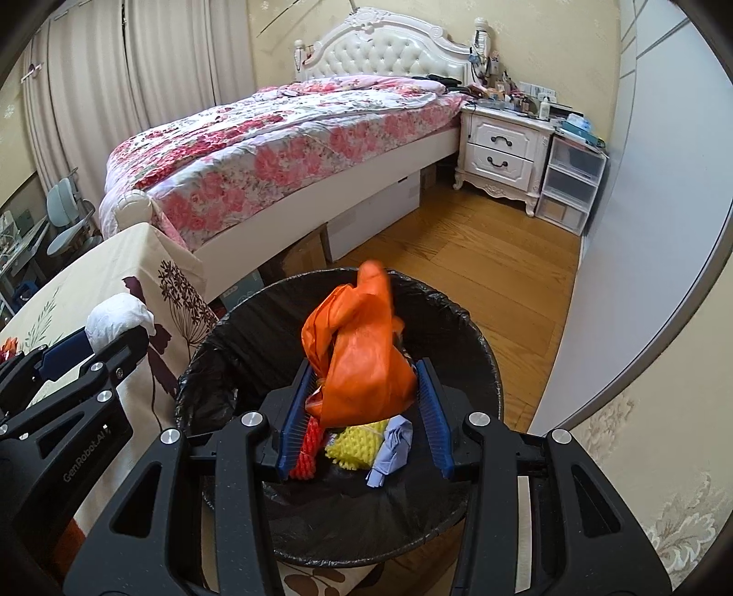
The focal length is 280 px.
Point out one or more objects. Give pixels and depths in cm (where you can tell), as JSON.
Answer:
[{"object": "pale blue paper", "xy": [390, 447], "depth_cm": 23.5}, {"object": "wood floor", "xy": [481, 257], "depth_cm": 120.8}, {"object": "bin", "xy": [463, 321], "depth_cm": 24.5}, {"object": "yellow foam net", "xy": [358, 443]}, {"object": "red net", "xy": [309, 447]}, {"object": "paper wad", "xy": [117, 319]}]

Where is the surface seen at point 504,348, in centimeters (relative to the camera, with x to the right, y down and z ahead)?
(46.3, 17.7, 87.2)

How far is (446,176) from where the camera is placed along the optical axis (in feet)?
5.735

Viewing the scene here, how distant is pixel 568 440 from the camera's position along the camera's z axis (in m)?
0.061

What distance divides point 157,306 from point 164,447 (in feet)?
0.895

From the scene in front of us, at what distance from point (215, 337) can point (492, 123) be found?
5.378ft

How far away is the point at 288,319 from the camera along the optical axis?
0.303 metres

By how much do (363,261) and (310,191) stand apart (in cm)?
43.4

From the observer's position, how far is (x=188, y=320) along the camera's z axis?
1.120 ft

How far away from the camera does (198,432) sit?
0.191 metres

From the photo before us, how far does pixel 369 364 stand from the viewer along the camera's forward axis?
0.319ft

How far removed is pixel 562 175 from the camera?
3.969 ft

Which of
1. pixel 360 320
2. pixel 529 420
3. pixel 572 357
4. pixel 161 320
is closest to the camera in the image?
pixel 360 320

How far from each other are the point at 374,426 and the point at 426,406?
0.179m

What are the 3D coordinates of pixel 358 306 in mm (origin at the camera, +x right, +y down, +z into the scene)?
(-4, 4, 107)

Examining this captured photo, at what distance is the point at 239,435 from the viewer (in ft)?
0.219

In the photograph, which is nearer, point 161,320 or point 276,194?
point 161,320

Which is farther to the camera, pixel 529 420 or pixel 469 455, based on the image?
pixel 529 420
